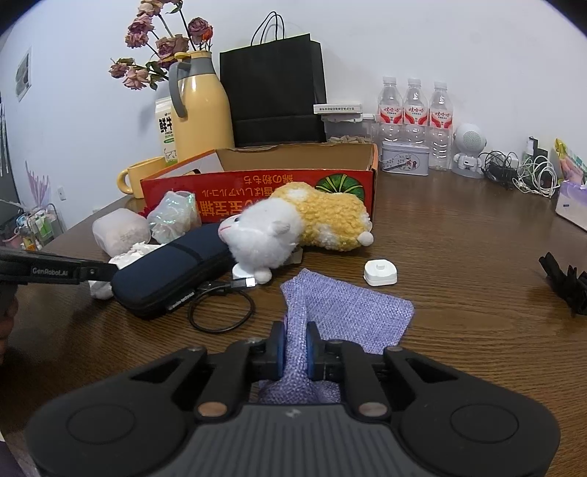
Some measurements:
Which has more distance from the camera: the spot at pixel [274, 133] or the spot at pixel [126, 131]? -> The spot at pixel [126, 131].
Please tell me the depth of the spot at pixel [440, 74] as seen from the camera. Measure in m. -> 0.476 m.
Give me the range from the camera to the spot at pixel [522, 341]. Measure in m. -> 0.141 m.
